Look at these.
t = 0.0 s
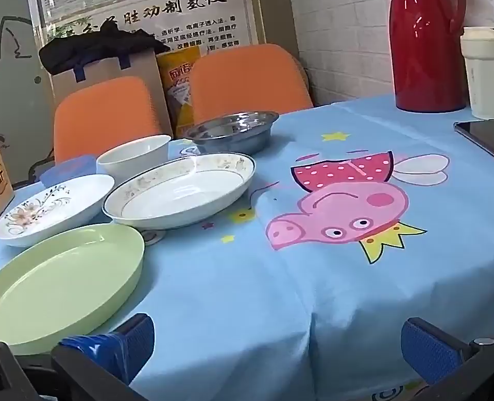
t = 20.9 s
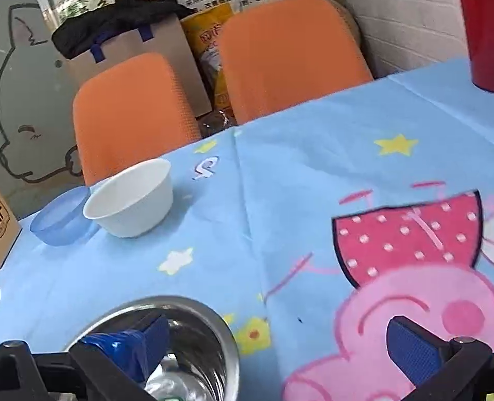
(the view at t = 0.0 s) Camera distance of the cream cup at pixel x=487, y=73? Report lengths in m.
Approx. 0.481 meters
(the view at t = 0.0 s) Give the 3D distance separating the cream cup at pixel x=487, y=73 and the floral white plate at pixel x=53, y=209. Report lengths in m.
Approx. 0.677 meters
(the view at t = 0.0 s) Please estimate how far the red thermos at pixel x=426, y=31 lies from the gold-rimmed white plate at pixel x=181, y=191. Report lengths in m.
Approx. 0.478 meters
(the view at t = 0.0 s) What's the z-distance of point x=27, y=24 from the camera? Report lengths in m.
Approx. 1.361 meters
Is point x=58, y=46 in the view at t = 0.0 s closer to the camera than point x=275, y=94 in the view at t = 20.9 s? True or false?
False
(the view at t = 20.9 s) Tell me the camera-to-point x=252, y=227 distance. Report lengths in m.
Approx. 0.348 meters
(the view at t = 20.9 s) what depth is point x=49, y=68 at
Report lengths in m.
Approx. 1.392 meters
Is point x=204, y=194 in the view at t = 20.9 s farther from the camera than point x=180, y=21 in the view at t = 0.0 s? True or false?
False
